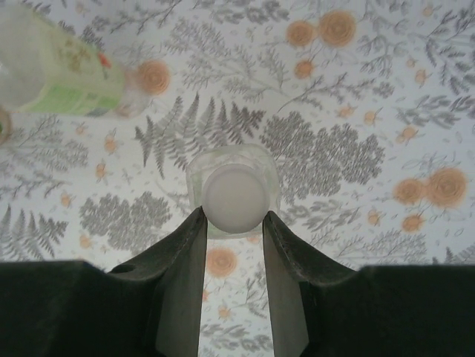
(1) Assuming identical actual sizes, which would cover fewer pixels: the round white cap at (234,197) or the yellow label at (84,85)? Answer in JSON.
Solution: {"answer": "the yellow label"}
(2) If this scene were split into depth-ordered layers for compositing, would the layer for the round white cap at (234,197) sit above the layer for the yellow label at (84,85)? Answer in JSON.
Solution: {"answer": "yes"}
(3) In the camera image, which one lacks the other on its left side: the yellow label at (84,85) or the round white cap at (234,197)? Answer in JSON.
Solution: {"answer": "the yellow label"}
(4) In this photo, which way should my eyes move to go from the yellow label at (84,85) to the round white cap at (234,197), left or right? Answer in JSON.
Solution: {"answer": "right"}
